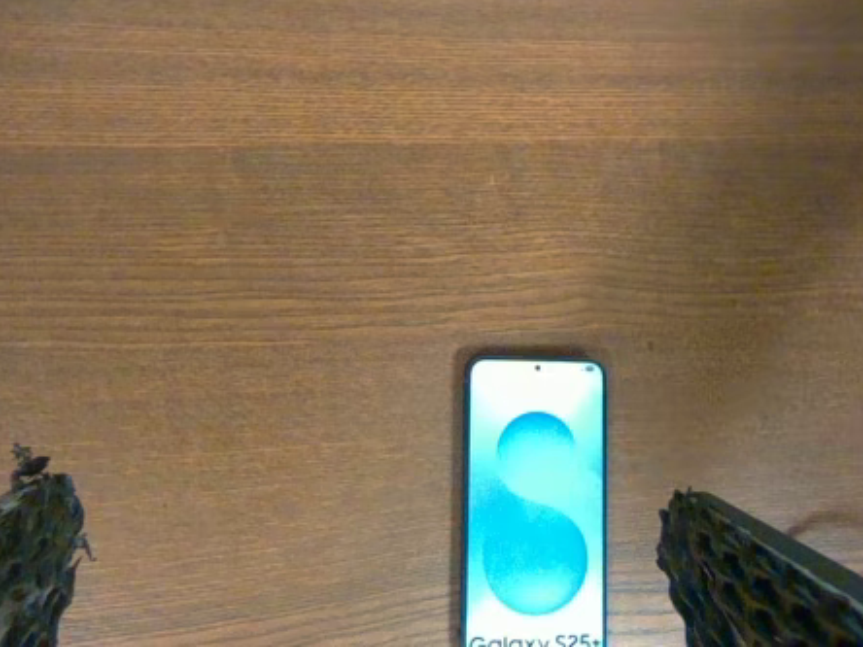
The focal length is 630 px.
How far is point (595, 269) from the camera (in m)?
0.35
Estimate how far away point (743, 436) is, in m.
0.35
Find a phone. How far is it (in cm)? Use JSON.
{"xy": [535, 397], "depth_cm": 33.1}
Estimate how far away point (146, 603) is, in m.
0.30
